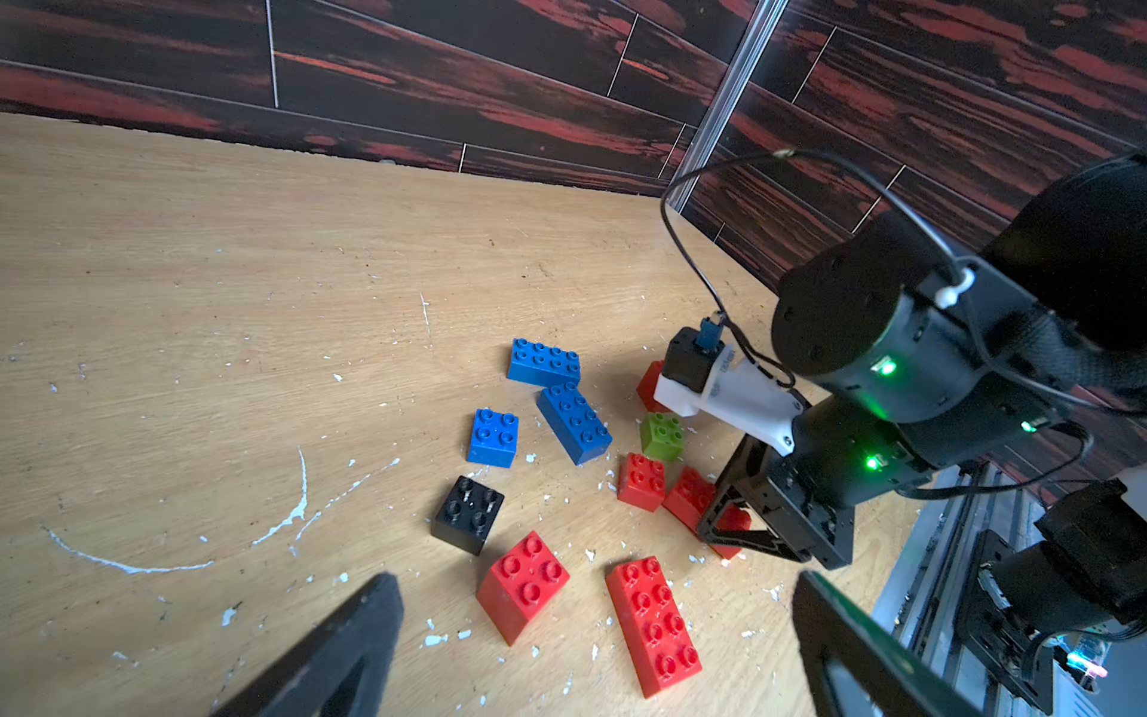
Width across the red square at 643,471, please. (Unit: metres)
0.035 m or so.
Can you measure the red square at 643,471 to the black square at 463,521? (Unit: metres)
About 0.139 m.
Which is nearer in depth, the blue square at 496,426 or the black square at 463,521?
The black square is nearer the lens.
Any idea how wide the black square at 463,521 is? (Unit: metres)
I'd estimate 0.031 m.
How wide is the blue square at 496,426 from the gripper's point of view? (Unit: metres)
About 0.032 m.
Estimate the distance from the camera to the lime green square at 663,437. (Unit: metres)
Roughly 0.342 m.
